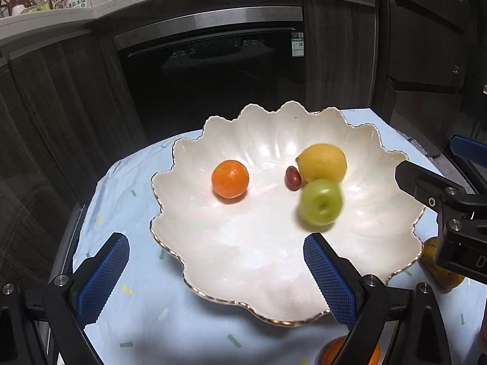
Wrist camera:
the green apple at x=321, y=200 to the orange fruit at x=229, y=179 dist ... 10.3 cm
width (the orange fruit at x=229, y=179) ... 4.4 cm
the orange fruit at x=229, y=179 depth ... 24.7 cm
